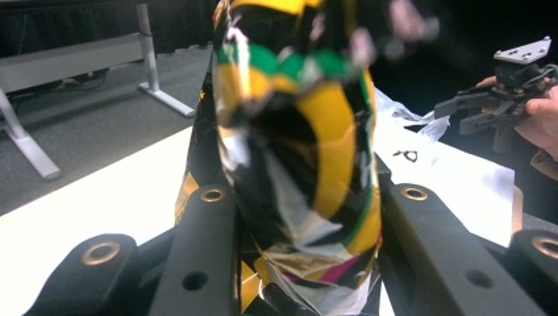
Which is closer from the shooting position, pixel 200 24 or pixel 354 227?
pixel 354 227

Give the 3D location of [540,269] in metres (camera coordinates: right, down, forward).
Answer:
(0.051, 0.021, 0.055)

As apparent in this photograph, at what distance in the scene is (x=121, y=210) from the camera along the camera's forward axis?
15.40 inches

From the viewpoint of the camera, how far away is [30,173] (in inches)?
49.69

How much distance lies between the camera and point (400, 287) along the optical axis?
2.71 inches

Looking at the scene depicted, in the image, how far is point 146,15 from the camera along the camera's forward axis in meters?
1.565

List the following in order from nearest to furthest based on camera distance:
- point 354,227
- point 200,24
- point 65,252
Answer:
point 354,227 < point 65,252 < point 200,24

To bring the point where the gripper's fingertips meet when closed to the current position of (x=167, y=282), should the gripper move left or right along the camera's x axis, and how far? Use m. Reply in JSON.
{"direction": "left", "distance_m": 0.025}

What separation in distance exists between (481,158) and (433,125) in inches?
6.23

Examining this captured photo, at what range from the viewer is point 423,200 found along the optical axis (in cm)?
7.4

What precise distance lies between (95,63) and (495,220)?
1.834m

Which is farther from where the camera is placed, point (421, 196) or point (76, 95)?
point (76, 95)

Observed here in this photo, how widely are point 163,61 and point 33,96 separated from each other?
0.912 meters

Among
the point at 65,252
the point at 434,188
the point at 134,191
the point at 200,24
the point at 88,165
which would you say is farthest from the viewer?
the point at 200,24

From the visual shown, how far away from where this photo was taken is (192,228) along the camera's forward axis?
6.6 centimetres

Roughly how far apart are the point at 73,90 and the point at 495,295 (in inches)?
88.80

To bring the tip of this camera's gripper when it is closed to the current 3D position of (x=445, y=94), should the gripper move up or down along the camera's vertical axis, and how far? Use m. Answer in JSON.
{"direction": "up", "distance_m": 0.141}

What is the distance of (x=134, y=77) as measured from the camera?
6.687 feet

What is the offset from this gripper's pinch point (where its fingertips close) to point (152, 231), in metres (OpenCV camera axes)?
(-0.170, 0.099, 0.262)

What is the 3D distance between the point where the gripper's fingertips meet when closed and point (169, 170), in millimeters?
399

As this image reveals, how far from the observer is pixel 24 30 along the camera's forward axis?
1415 millimetres

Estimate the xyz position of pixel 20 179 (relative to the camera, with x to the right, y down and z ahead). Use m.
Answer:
(-1.120, 0.093, 1.227)

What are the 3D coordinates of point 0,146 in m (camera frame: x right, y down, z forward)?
(-1.327, -0.055, 1.353)

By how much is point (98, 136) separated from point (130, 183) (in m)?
1.301

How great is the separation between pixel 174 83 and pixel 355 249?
2160mm

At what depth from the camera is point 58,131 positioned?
1.484 metres

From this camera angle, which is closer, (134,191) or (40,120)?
(134,191)
